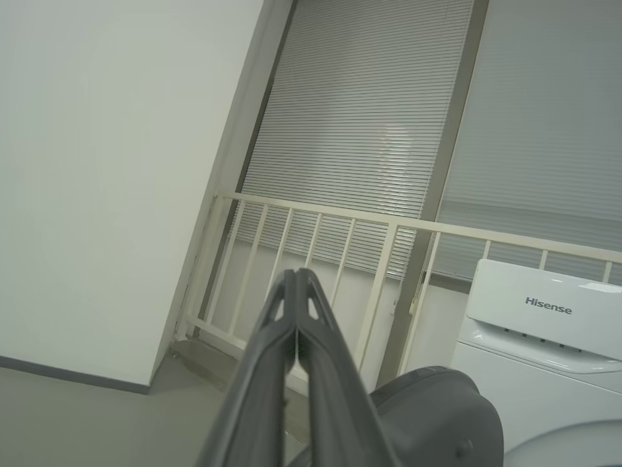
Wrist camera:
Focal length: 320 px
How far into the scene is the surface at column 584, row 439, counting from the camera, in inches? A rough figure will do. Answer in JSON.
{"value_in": 17}
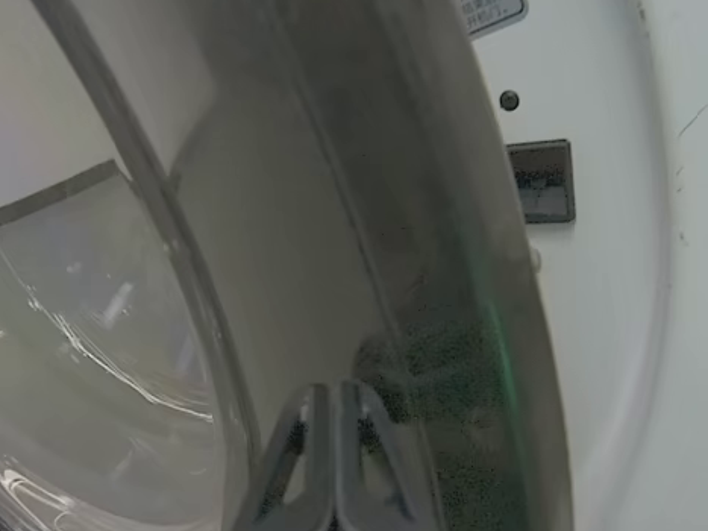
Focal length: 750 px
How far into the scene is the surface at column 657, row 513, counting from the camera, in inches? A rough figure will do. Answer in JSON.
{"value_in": 9}
